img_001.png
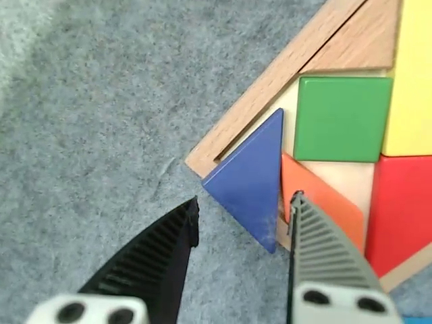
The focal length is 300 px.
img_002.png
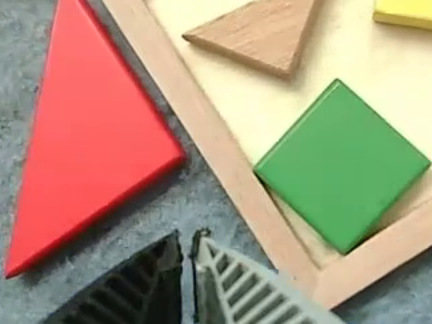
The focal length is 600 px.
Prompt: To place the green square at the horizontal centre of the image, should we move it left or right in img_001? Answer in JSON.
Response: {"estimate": "left"}

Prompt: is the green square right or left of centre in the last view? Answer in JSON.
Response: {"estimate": "right"}

